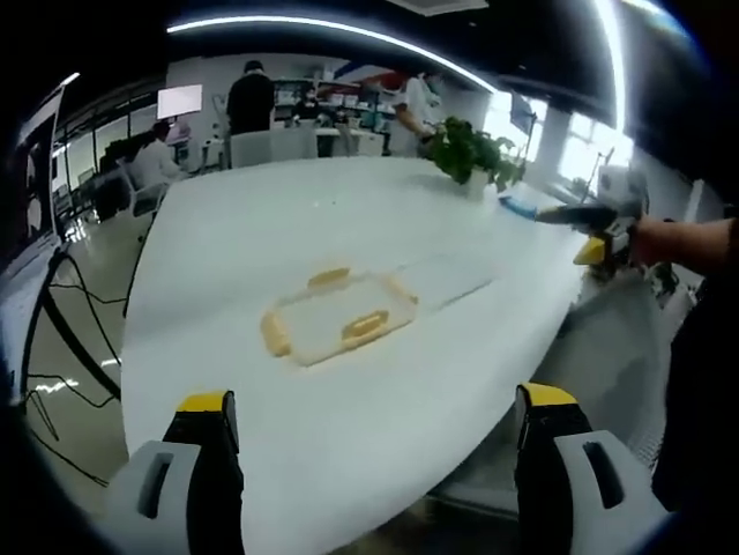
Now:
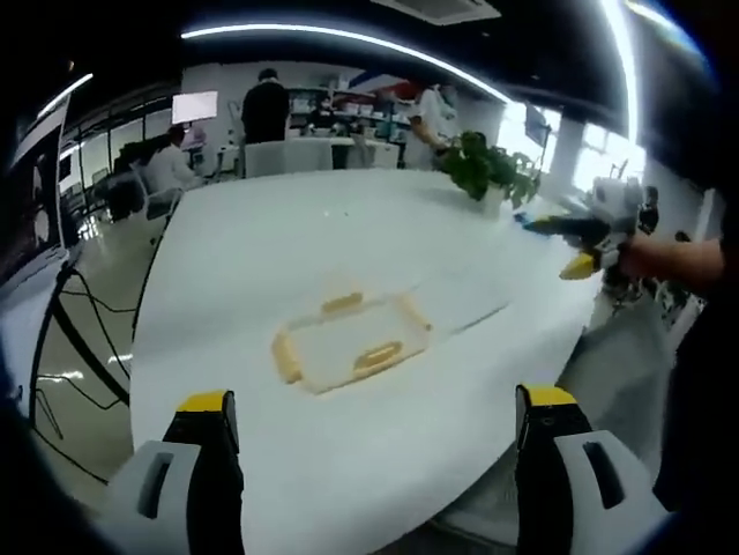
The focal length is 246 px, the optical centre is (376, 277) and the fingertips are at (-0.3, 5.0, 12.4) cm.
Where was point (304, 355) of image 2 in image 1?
[292, 329]
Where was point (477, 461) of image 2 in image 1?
[471, 435]
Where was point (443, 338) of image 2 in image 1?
[431, 312]
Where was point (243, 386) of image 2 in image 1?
[232, 364]
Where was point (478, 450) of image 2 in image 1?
[471, 422]
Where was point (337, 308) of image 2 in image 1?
[323, 282]
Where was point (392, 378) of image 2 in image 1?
[380, 350]
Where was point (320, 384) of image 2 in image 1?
[309, 357]
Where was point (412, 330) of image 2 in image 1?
[398, 302]
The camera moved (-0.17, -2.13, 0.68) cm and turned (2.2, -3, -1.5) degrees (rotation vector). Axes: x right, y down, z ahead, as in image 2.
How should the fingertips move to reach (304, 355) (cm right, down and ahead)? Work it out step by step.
Same point in image 1: (292, 329)
Lens distortion: too large to triangulate
Depth ≈ 27.7 cm
Right of the camera ≈ -8.7 cm
Down from the camera ≈ 9.4 cm
Offset = (right, down, depth) - fingertips = (-8.7, 9.4, 27.7) - (-0.3, 5.0, 12.4) = (-8.4, 4.4, 15.3) cm
Would the fingertips close on that exact spot? no
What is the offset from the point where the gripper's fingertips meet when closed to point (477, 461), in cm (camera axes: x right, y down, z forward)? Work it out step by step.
Same point in image 1: (471, 435)
Lens distortion: too large to triangulate
Depth ≈ 18.5 cm
Right of the camera ≈ 10.5 cm
Down from the camera ≈ 19.1 cm
Offset = (right, down, depth) - fingertips = (10.5, 19.1, 18.5) - (-0.3, 5.0, 12.4) = (10.8, 14.1, 6.1) cm
Would the fingertips close on that exact spot? no
